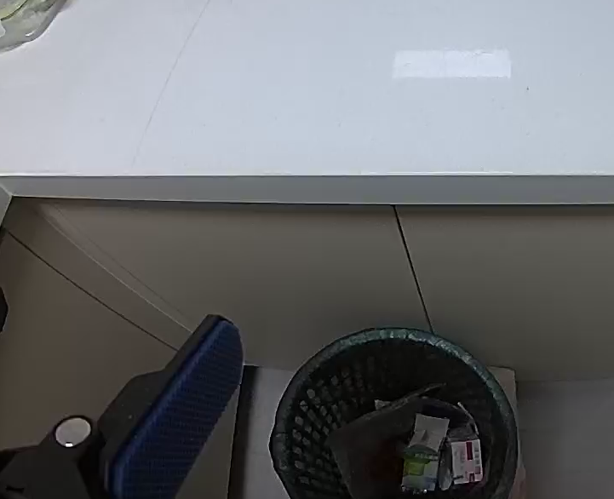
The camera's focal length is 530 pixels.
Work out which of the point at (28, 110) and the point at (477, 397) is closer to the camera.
point at (28, 110)
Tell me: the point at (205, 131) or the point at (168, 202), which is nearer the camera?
point at (205, 131)
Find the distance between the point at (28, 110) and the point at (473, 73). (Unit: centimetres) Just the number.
47.0
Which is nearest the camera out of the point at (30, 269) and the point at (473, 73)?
point at (473, 73)
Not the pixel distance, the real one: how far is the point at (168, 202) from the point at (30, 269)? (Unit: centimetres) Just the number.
24.1
